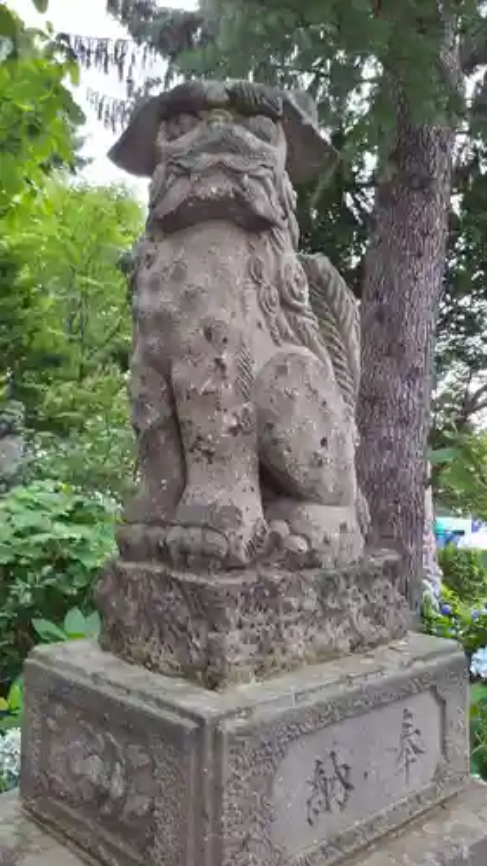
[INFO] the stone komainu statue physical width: 1.3 ft.
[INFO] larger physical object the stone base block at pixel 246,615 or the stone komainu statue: The stone komainu statue.
